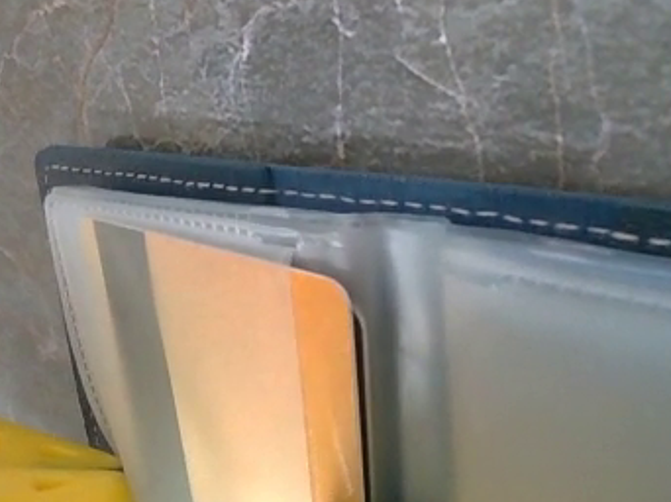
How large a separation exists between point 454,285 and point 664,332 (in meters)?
0.02

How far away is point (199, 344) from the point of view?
101 millimetres

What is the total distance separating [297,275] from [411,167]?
0.68 inches

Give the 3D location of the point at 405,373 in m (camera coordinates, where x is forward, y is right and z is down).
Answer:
(0.082, 0.008, 0.013)

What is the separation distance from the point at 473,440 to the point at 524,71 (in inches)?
1.48

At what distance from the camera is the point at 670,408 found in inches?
2.56

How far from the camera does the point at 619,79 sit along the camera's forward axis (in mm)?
67

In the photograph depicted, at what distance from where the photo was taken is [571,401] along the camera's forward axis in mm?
71

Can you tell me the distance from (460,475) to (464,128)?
37mm

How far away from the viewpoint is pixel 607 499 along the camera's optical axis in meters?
0.07

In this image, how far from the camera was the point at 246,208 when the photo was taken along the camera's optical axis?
0.09 m

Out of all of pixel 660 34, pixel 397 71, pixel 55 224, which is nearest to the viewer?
pixel 660 34

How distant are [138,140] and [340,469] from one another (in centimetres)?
6.2

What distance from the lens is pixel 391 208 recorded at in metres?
0.08

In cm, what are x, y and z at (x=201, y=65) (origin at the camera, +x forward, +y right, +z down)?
(10.7, -1.8, -2.5)

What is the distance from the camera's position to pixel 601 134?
0.226 feet

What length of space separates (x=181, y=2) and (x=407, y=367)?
0.197 ft

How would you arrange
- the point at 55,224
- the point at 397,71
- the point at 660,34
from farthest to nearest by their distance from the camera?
the point at 55,224, the point at 397,71, the point at 660,34

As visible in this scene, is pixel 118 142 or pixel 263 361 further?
pixel 118 142

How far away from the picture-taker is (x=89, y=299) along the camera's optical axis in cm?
11.4

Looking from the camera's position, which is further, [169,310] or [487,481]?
[169,310]

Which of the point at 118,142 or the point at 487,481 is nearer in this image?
the point at 487,481

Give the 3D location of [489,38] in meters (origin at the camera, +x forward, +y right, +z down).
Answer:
(0.075, 0.015, -0.021)
